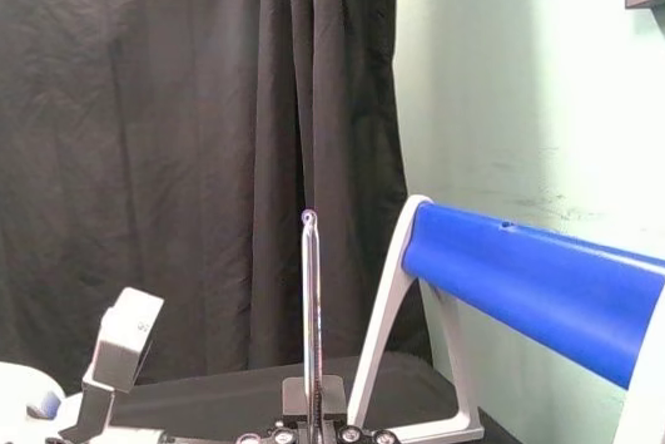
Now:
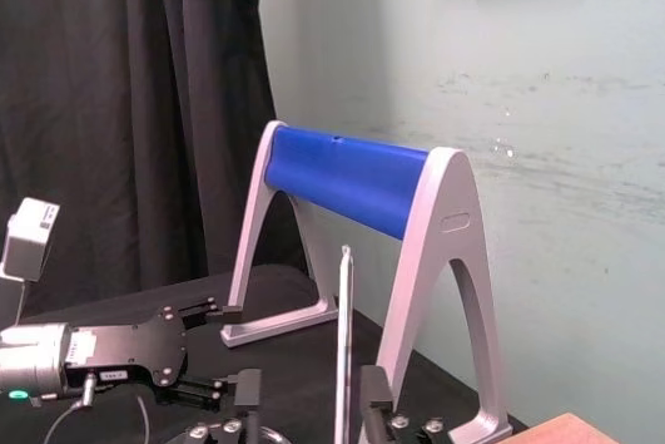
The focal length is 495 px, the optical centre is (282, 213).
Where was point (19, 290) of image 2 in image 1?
[108, 398]
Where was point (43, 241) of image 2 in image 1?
[138, 347]
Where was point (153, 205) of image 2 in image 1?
[269, 270]
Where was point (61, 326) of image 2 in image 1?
[157, 434]
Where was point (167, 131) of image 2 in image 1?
[288, 193]
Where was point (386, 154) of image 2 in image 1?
[590, 258]
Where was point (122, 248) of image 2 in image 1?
[233, 312]
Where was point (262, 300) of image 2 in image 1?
[390, 402]
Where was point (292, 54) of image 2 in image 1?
[425, 116]
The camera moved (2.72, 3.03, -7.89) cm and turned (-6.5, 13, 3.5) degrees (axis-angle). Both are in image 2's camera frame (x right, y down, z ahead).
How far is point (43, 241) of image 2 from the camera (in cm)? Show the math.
In image 1: (138, 347)
Lens distortion: small
With the camera's turn undone = (138, 347) rotated by (6.5, -13, -3.5) degrees = (19, 311)
Parallax in y = 311 − 241 = 70 px
Pixels from centre = 311 − 213 = 98 px
Depth = (focal length × move down − pixels from centre × move ahead) / parallax = (495 × 3.03 − 98 × (-7.89)) / 70 = (1499.85 − (-773.22)) / 70 = 2273.07 / 70 = 32.5 cm
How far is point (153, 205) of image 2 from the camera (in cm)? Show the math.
In image 1: (269, 270)
Lens distortion: small
With the camera's turn undone = (269, 270) rotated by (6.5, -13, -3.5) degrees = (156, 219)
Parallax in y = 219 − 205 = 14 px
Pixels from centre = 219 − 213 = 6 px
Depth = (focal length × move down − pixels from centre × move ahead) / parallax = (495 × 3.03 − 6 × (-7.89)) / 14 = (1499.85 − (-47.34)) / 14 = 1547.19 / 14 = 110.5 cm
